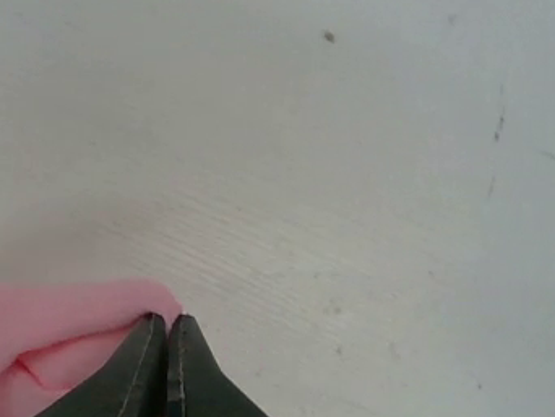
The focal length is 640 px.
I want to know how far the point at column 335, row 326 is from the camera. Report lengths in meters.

~0.359 meters

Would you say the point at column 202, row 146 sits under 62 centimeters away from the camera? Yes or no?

yes

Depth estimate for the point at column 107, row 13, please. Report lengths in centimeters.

~36.4 centimeters

